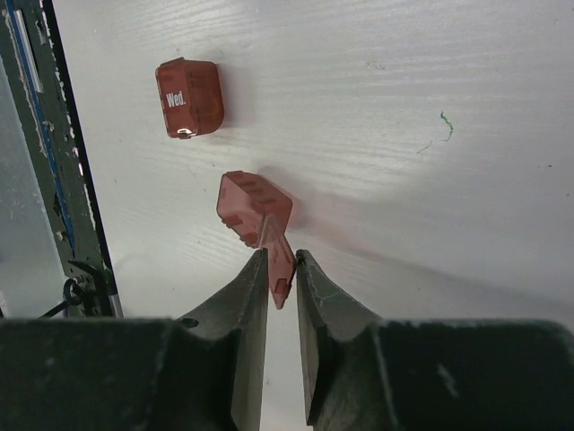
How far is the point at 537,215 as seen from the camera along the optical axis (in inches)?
4.86

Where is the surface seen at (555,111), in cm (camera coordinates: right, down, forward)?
(8.7, -3.4, 11.2)

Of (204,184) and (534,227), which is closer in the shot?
(534,227)

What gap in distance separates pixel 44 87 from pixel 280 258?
317mm

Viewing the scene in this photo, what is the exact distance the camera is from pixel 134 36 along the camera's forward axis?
0.228 m

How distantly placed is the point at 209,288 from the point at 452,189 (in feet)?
0.609

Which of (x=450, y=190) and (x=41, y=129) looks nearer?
(x=450, y=190)

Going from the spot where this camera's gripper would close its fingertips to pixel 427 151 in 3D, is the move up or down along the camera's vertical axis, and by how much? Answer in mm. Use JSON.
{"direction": "up", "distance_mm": 43}

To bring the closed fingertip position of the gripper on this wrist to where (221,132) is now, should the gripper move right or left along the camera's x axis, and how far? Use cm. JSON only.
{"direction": "left", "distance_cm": 3.6}

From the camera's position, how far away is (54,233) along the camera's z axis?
0.412 meters

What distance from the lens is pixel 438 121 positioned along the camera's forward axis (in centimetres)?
13.4

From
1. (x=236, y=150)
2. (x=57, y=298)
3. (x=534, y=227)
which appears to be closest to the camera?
(x=534, y=227)

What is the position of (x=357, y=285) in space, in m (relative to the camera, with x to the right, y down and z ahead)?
(0.036, 0.035, 0.179)

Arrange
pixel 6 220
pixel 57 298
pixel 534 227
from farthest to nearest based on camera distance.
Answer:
pixel 6 220 > pixel 57 298 > pixel 534 227

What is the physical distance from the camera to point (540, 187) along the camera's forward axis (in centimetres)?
12.0

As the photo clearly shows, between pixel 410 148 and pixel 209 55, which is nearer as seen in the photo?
pixel 410 148

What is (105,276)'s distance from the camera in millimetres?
370

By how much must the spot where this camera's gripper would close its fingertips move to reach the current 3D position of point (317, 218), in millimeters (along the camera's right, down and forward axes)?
(18, -16, 32)

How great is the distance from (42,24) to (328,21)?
0.277 meters

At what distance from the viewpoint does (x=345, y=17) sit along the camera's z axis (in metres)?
0.143

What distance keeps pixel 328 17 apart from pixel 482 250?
115 millimetres

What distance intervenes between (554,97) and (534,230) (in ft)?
0.149

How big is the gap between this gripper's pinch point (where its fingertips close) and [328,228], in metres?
0.039

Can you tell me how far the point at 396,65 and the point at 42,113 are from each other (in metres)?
0.355

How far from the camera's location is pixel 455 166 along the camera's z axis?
13.5 centimetres

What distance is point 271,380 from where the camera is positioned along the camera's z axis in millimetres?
249

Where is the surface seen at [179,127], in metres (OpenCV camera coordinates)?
(-0.058, -0.048, 0.191)
